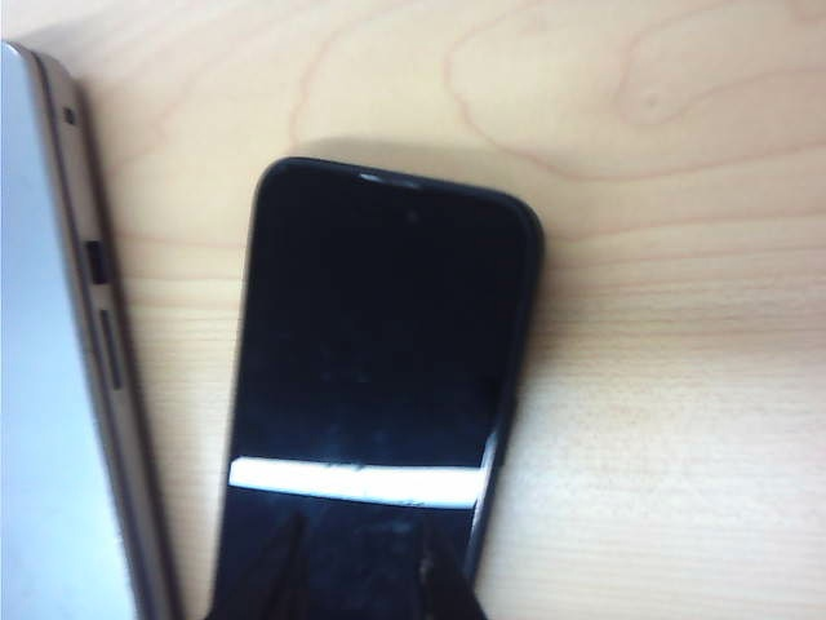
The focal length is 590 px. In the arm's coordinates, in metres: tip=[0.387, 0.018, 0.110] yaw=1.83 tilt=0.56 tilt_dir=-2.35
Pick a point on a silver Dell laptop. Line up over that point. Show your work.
Silver Dell laptop: pixel (84, 549)
Going straight down, the gripper lands at: (459, 436)
Error right in the picture ≈ -0.124 m
Error up in the picture ≈ -0.050 m
Picture right, in the arm's axes = (cos(yaw), sin(yaw)) = (cos(1.83), sin(1.83)) = (-0.256, 0.967)
Picture up, in the arm's axes = (-sin(yaw), cos(yaw)) = (-0.967, -0.256)
Move = error right × picture right + error up × picture up = -0.124 × (-0.256, 0.967) + (-0.050) × (-0.967, -0.256) = (0.080, -0.107) m
New position = tip + move = (0.387, 0.018) + (0.080, -0.107) = (0.467, -0.089) m
Length of the move = √(0.080² + (-0.107)²) = 0.134 m
Lined up before moving (within 0.02 m)? 0.134 ≥ 0.02, so no
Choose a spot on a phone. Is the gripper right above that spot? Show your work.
Phone: pixel (391, 280)
Going straight down, the gripper lands at: (459, 436)
Error right in the picture ≈ -0.018 m
Error up in the picture ≈ 0.040 m
Picture right, in the arm's axes = (cos(yaw), sin(yaw)) = (cos(1.83), sin(1.83)) = (-0.256, 0.967)
Picture up, in the arm's axes = (-sin(yaw), cos(yaw)) = (-0.967, -0.256)
Move = error right × picture right + error up × picture up = -0.018 × (-0.256, 0.967) + 0.040 × (-0.967, -0.256) = (-0.034, -0.028) m
New position = tip + move = (0.387, 0.018) + (-0.034, -0.028) = (0.353, -0.010) m
Length of the move = √((-0.034)² + (-0.028)²) = 0.044 m
Lined up (within 0.02 m)? 0.044 ≥ 0.02, so no
